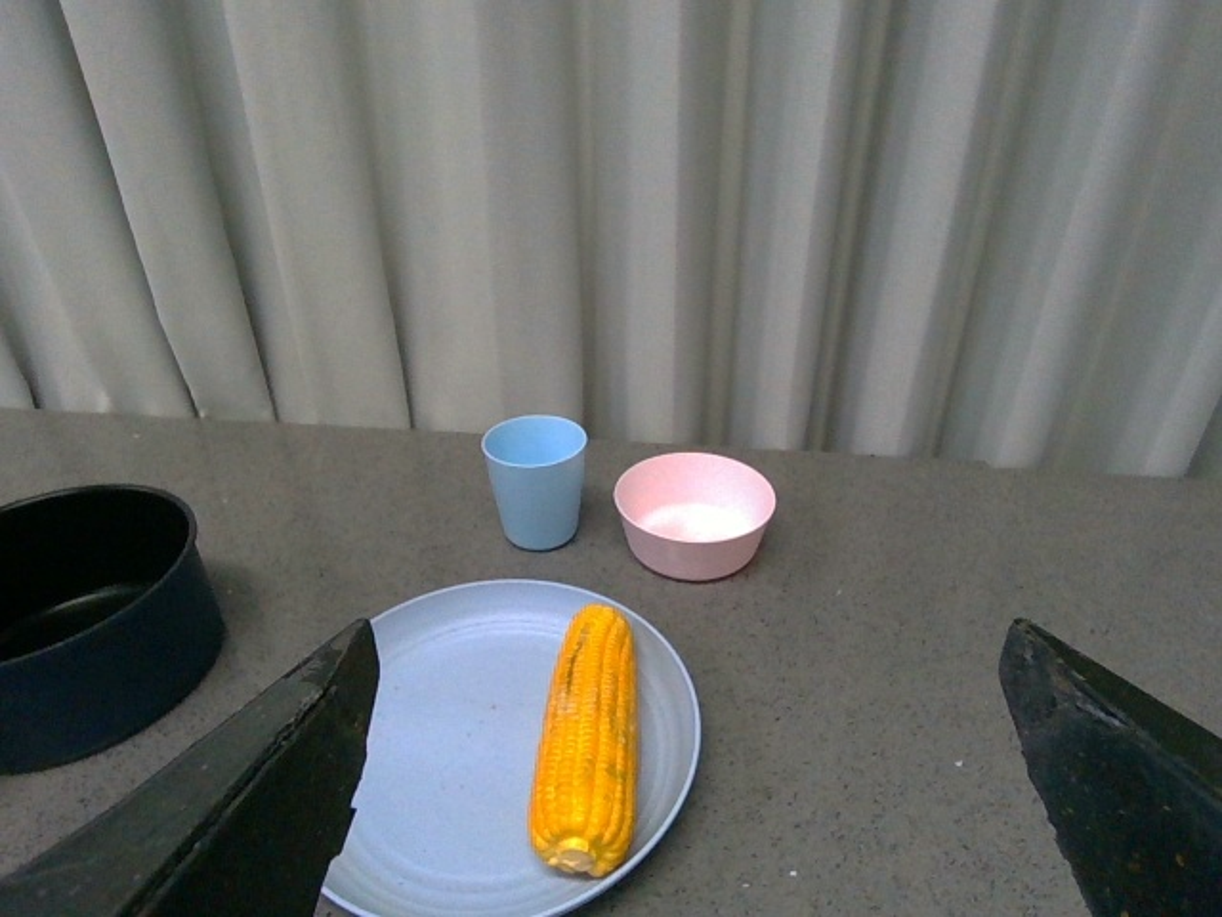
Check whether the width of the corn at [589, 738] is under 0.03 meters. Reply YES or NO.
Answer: NO.
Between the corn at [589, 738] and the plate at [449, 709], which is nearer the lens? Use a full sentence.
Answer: Looking at the plate at [449, 709] and the corn at [589, 738], what sits nearer the lens is the corn.
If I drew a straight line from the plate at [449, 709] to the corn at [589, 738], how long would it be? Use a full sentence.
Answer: A string stretched from the plate at [449, 709] to the corn at [589, 738] would measure 0.108 meters.
